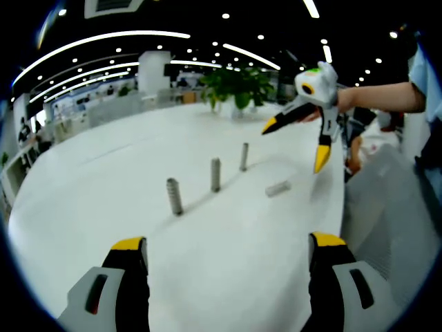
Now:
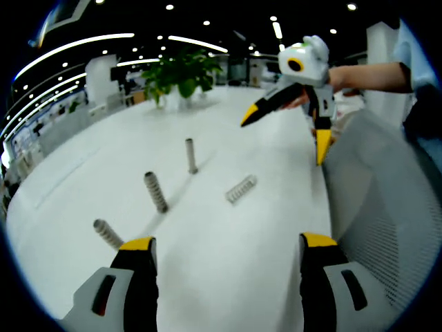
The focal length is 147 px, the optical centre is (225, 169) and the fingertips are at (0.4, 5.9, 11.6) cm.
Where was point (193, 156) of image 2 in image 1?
[245, 157]
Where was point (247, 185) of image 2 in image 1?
[282, 188]
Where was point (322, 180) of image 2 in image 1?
[342, 193]
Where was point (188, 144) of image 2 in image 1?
[244, 147]
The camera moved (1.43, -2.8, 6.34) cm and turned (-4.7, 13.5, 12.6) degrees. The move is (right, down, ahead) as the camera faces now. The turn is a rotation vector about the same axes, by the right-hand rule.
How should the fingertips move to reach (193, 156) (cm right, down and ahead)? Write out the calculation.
In image 1: (245, 157)
Lens distortion: too large to triangulate
Estimated depth ≈ 22.3 cm
Right of the camera = (x - centre x) · depth / focal length = (193 - 225) · 22.3 / 147 = -4.9 cm
Down from the camera = (y - centre y) · depth / focal length = (156 - 169) · 22.3 / 147 = -2.0 cm
From the fingertips = (right, down, depth) - fingertips = (-4.9, -2.0, 22.3) - (0.4, 5.9, 11.6) = (-5.3, -7.9, 10.7) cm
Would closing now pinch that exact spot? no
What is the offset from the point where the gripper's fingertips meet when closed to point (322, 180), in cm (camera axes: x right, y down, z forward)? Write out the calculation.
In image 1: (342, 193)
Lens distortion: too large to triangulate
Estimated depth ≈ 22.1 cm
Right of the camera ≈ 17.4 cm
Down from the camera ≈ 1.9 cm
From the fingertips = (right, down, depth) - fingertips = (17.4, 1.9, 22.1) - (0.4, 5.9, 11.6) = (17.0, -4.0, 10.5) cm
Would closing now pinch that exact spot? no
